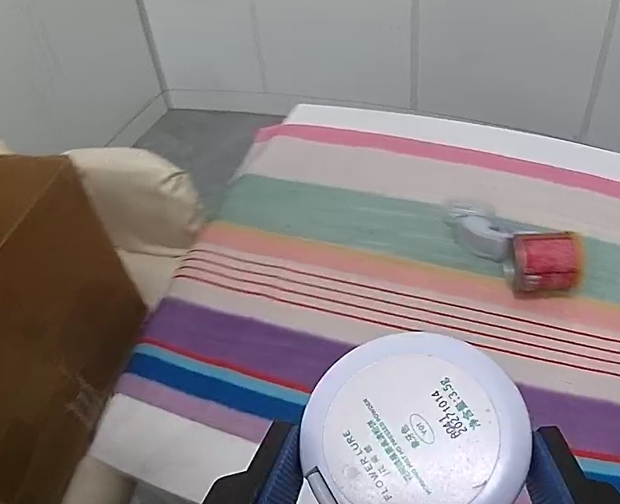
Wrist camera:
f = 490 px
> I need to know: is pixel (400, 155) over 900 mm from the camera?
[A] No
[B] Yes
A
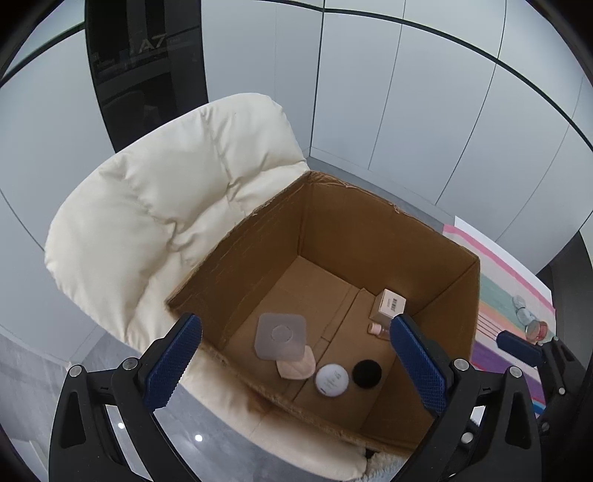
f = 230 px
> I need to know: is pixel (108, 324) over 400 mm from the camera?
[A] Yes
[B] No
B
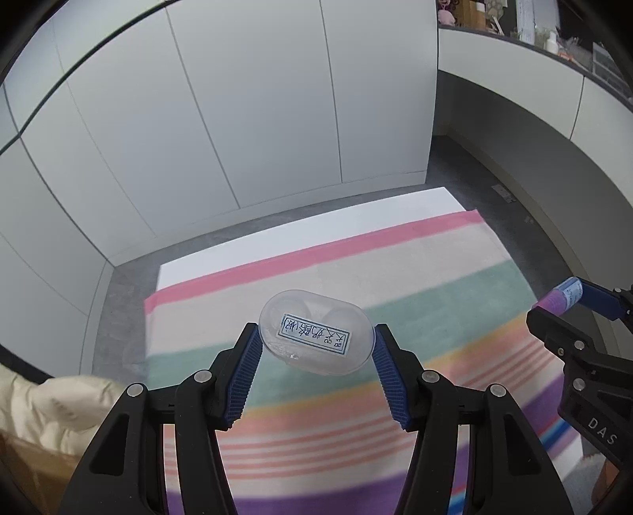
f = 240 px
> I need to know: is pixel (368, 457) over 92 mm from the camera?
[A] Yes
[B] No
A
